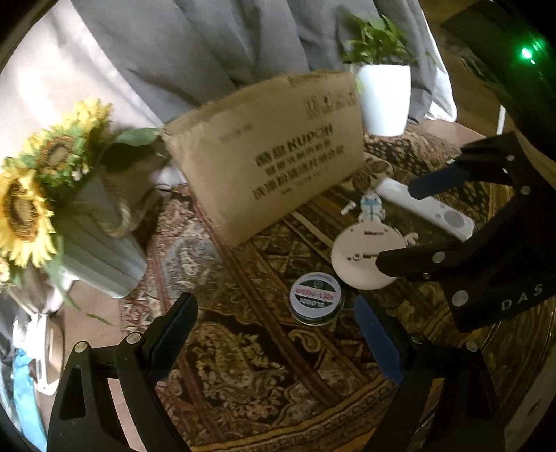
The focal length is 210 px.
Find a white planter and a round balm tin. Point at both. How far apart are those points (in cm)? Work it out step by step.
White planter: pixel (385, 85), depth ≈ 26.9 cm
Round balm tin: pixel (315, 295), depth ≈ 17.2 cm
Gap across the image ≈ 35.3 cm
Depth gap = 26.9 − 17.2 = 9.7 cm
Straight-line distance = √(gap across the image² + depth gap²) = √(35.3² + 9.7²) = 36.6 cm
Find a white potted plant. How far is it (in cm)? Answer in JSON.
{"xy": [381, 68], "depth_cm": 24.3}
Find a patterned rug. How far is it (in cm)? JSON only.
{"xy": [257, 380], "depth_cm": 14.9}
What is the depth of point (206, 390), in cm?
14.9
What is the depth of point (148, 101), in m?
0.30
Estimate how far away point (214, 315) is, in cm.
20.2
